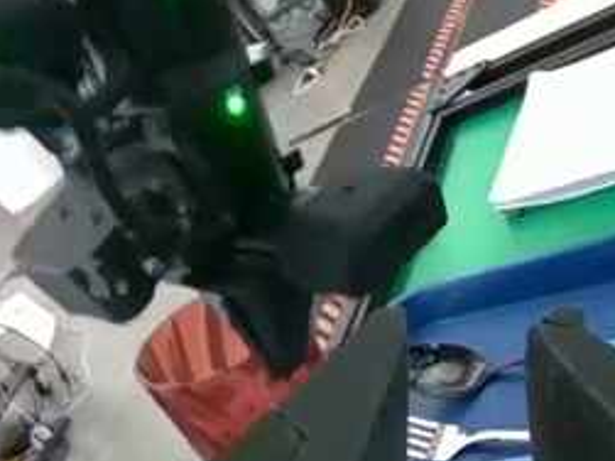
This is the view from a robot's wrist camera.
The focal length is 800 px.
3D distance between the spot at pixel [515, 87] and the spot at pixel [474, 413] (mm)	386
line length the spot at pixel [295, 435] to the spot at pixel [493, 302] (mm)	495
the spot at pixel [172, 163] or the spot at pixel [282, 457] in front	spot at pixel [282, 457]
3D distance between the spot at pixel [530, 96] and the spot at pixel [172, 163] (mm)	491
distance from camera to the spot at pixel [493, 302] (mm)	547
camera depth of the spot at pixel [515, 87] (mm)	759
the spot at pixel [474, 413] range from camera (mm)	487
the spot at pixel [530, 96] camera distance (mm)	715
